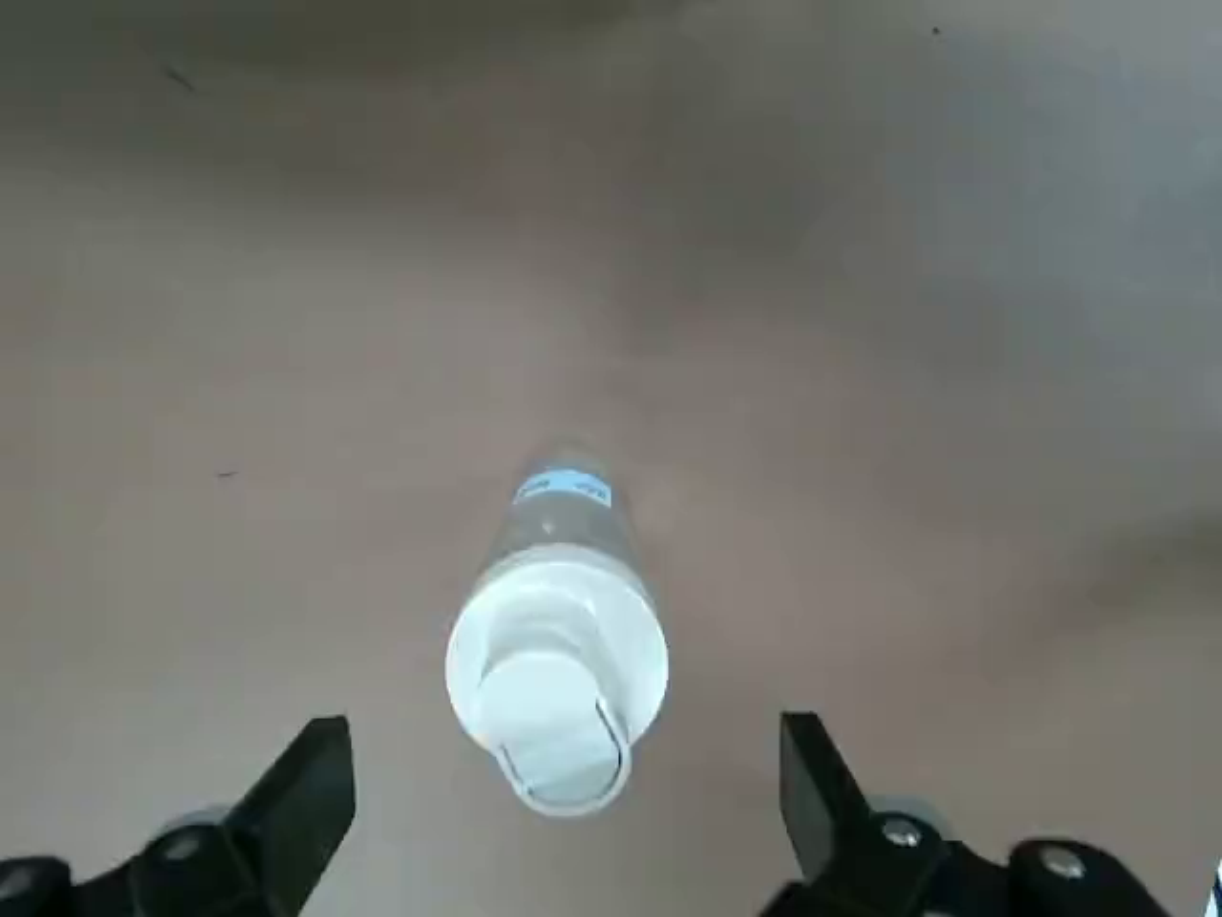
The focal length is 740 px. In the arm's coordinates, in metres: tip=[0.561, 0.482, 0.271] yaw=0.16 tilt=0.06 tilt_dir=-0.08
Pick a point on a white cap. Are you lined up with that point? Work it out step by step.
White cap: at (558, 644)
Going straight down, the gripper lands at: (573, 702)
Gap right in the image: about -0.002 m
Gap up in the image: about 0.011 m
Image right, in the arm's axes = (cos(yaw), sin(yaw)) = (cos(0.16), sin(0.16)) = (0.987, 0.159)
Image up, in the arm's axes = (-sin(yaw), cos(yaw)) = (-0.159, 0.987)
Move = gap right * image right + gap up * image up = -0.002 * (0.987, 0.159) + 0.011 * (-0.159, 0.987) = (-0.004, 0.011) m
Target = tip + move = (0.561, 0.482) + (-0.004, 0.011) = (0.557, 0.493) m
Length of the move = sqrt((-0.004)^2 + 0.011^2) = 0.012 m
Lined up (within 0.02 m)? 0.012 < 0.02, so yes
